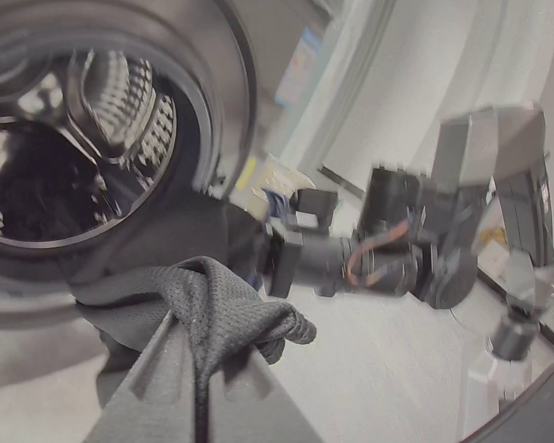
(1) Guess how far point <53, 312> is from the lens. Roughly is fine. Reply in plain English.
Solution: It's about 27 cm away.
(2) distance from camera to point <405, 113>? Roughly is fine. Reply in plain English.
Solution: Roughly 219 cm from the viewpoint.
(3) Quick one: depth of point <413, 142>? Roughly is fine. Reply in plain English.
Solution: 224 cm.
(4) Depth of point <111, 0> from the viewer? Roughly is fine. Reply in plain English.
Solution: Depth: 11 cm.
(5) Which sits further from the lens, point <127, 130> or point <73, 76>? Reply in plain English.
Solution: The farther one is point <127, 130>.
